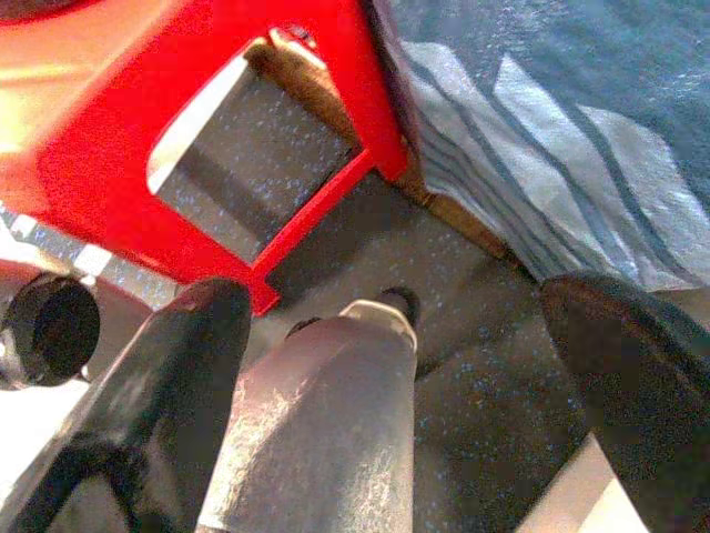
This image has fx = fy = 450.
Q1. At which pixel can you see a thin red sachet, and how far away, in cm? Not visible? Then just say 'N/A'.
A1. N/A

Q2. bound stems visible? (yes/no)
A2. no

